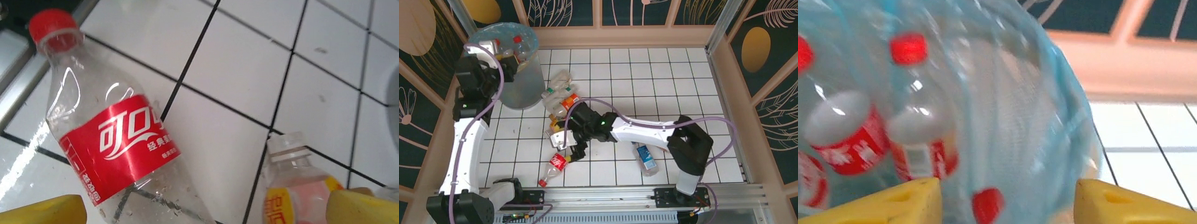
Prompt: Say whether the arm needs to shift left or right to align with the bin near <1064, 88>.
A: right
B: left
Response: A

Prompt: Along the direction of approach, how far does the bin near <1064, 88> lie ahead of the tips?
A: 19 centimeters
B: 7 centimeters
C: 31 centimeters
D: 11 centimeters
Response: D

